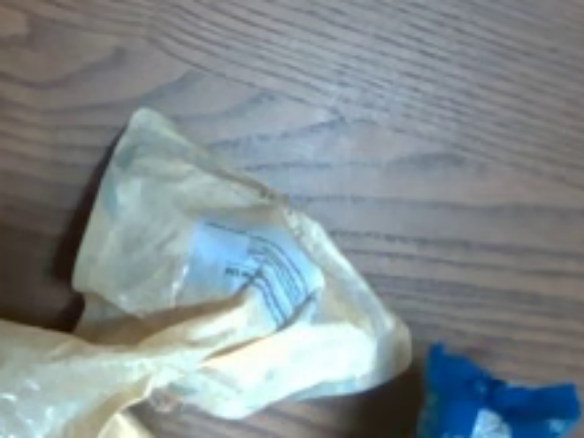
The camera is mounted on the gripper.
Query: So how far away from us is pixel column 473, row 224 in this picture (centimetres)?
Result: 37.9 centimetres
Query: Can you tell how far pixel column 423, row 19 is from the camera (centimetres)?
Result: 36.7 centimetres
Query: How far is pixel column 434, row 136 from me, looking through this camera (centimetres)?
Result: 37.2 centimetres
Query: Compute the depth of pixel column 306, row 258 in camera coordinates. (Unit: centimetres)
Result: 33.0 centimetres
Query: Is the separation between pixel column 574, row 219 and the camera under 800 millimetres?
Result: yep
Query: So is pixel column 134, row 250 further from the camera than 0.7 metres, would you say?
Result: nope
